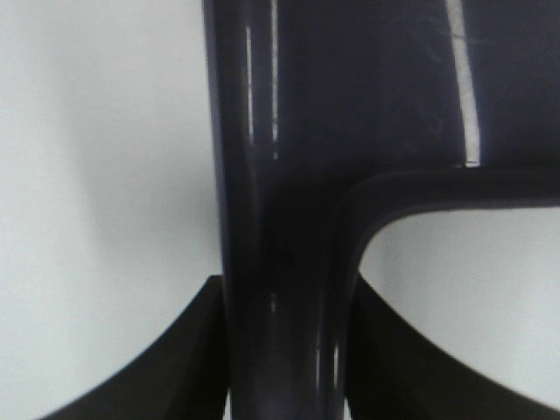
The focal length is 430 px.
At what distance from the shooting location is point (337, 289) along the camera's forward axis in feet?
0.419

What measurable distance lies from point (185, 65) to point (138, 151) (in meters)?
0.032

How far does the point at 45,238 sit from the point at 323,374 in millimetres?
106

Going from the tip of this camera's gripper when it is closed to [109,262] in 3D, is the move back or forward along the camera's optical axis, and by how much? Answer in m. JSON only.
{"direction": "forward", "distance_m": 0.034}

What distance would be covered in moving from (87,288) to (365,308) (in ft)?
0.360

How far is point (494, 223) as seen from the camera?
5.40 inches

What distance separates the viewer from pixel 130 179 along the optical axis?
0.144m

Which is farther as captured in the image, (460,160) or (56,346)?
(56,346)

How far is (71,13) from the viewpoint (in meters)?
0.127

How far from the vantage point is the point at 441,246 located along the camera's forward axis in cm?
14.3

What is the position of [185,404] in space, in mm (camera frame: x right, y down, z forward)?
(-15, 36, 73)

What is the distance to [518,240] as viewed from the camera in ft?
0.459

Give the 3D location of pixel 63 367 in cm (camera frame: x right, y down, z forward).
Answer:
(-8.5, 7.0, 17.3)

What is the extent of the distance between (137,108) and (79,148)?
0.081ft

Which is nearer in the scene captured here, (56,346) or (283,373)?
(283,373)

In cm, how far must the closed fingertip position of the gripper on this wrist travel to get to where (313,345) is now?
1.8

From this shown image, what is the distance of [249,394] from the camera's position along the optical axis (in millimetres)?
122

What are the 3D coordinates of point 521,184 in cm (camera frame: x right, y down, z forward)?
(7.0, -0.2, 12.6)

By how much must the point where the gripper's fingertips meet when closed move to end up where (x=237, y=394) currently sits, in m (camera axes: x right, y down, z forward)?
(-0.011, 0.025, 0.001)

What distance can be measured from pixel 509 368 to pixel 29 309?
0.178 meters

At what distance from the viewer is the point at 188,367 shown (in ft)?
0.251

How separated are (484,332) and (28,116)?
169mm

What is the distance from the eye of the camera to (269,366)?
124 millimetres

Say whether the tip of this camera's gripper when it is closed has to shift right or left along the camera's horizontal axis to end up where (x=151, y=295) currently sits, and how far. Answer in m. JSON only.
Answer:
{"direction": "left", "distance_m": 0.046}
